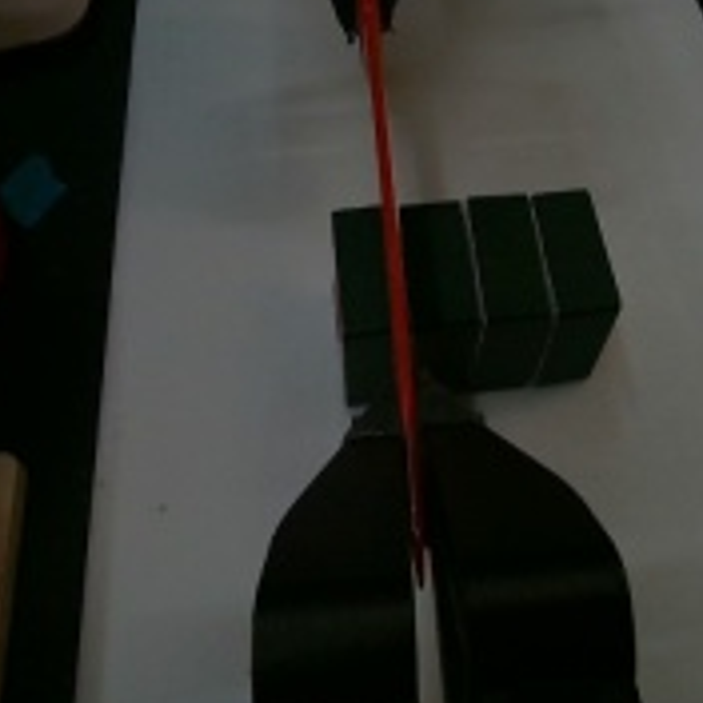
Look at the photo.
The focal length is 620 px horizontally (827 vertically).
The spot at <633, 389>: less than 410 mm from camera? Return JSON.
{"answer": true}

How far is the spot at <345, 185> from where the picture was taken, in mm? Roughly is fine. Return JSON.
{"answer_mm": 252}

What distance separates the spot at <169, 309> from the spot at <313, 209>, in mm? Roughly is fine. Return JSON.
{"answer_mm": 63}

Tell me the distance from the viewpoint to the spot at <197, 173>. [mm] Roughly is fine. Return JSON.
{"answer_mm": 259}

So how far away from us is the spot at <593, 149> in this picture, in mm? Roughly is fine. Return JSON.
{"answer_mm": 253}

